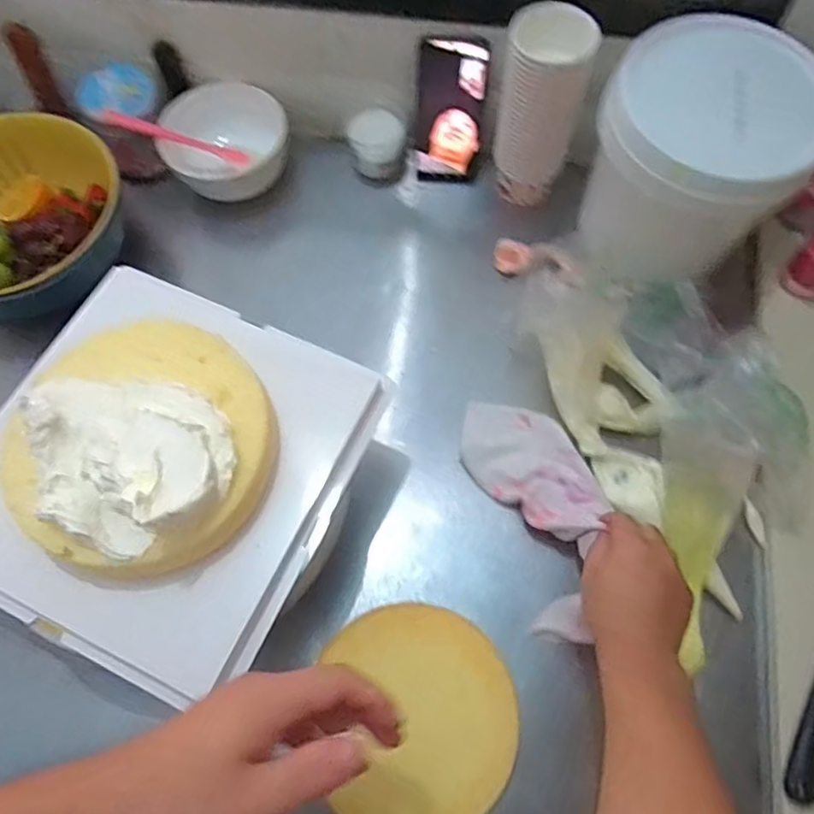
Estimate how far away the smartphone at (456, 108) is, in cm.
72.1
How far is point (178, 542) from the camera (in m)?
0.399
